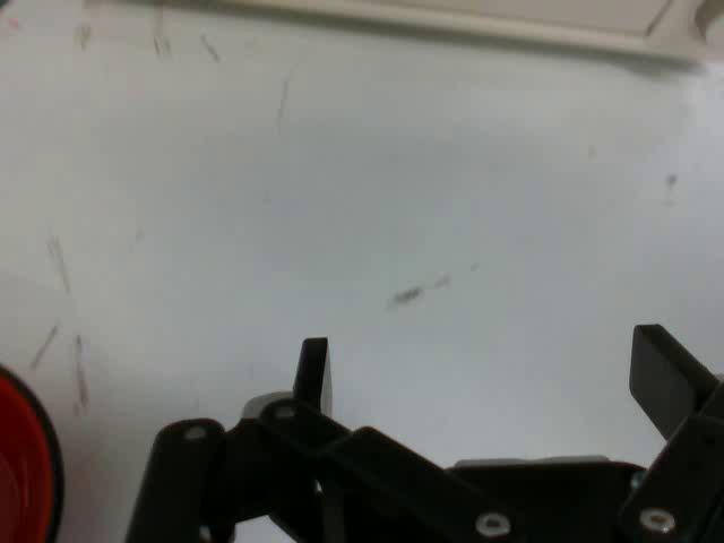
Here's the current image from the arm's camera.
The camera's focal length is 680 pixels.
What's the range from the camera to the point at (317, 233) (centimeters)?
46.1 centimetres.
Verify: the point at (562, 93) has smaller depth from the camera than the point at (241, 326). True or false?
False.
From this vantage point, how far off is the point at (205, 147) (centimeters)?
48.1 centimetres.
